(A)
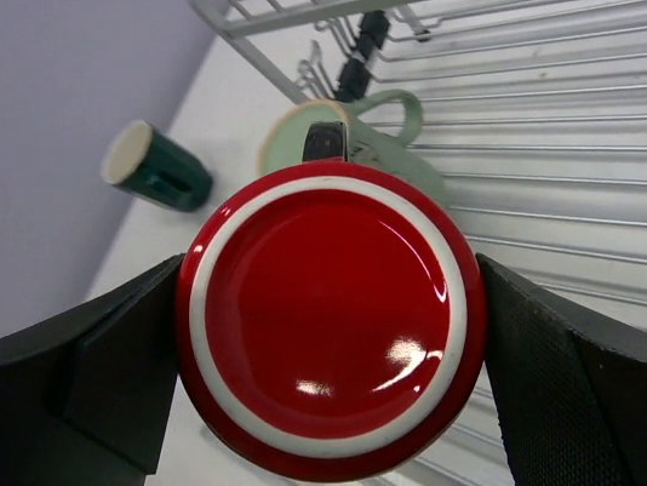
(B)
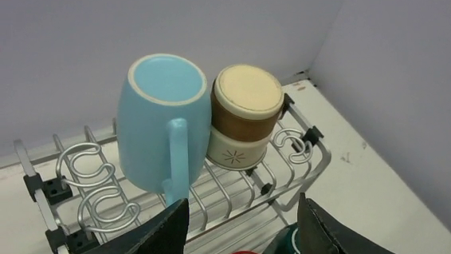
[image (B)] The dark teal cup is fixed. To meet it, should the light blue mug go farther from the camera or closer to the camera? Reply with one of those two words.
farther

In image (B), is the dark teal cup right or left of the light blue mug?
right

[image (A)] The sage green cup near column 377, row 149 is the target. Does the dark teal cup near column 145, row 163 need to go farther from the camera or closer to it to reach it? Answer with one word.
closer

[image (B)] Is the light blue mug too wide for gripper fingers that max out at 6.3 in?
nope

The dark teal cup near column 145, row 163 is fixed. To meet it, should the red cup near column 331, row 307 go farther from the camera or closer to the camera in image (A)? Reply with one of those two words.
farther

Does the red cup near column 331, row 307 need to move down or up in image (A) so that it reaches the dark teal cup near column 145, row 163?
up

